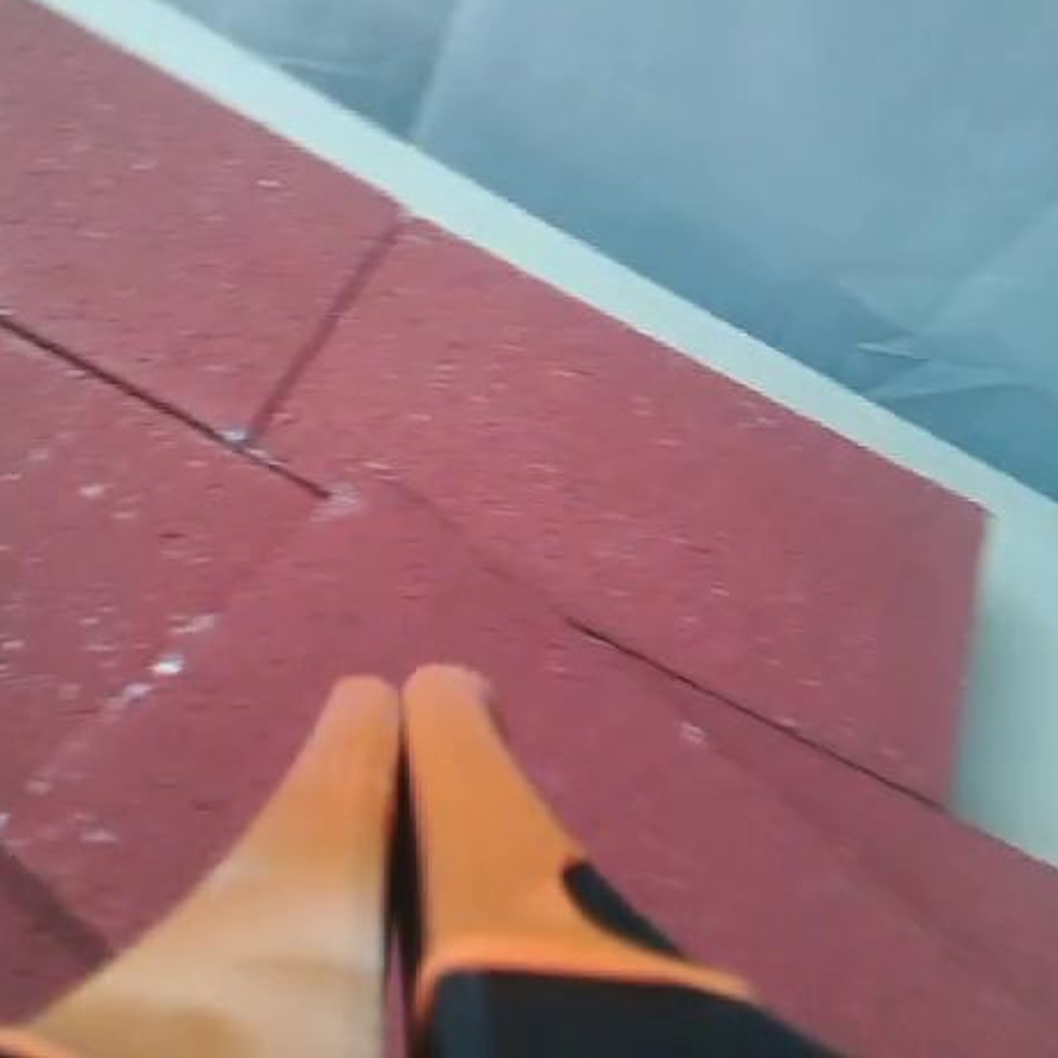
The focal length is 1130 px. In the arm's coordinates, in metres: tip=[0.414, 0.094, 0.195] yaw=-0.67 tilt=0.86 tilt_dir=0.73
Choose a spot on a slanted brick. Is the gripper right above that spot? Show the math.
Slanted brick: at (254, 642)
Spot straight below the gripper: (249, 928)
Offset right in the image ≈ -0.008 m
Offset up in the image ≈ 0.054 m
Image right, in the arm's axes = (cos(yaw), sin(yaw)) = (cos(-0.67), sin(-0.67)) = (0.784, -0.621)
Image up, in the arm's axes = (-sin(yaw), cos(yaw)) = (0.621, 0.784)
Move = offset right · image right + offset up · image up = -0.008 · (0.784, -0.621) + 0.054 · (0.621, 0.784) = (0.027, 0.047) m
New position = tip + move = (0.414, 0.094) + (0.027, 0.047) = (0.441, 0.141) m
Length of the move = √(0.027² + 0.047²) = 0.054 m
Lined up (within 0.02 m)? 0.054 ≥ 0.02, so no
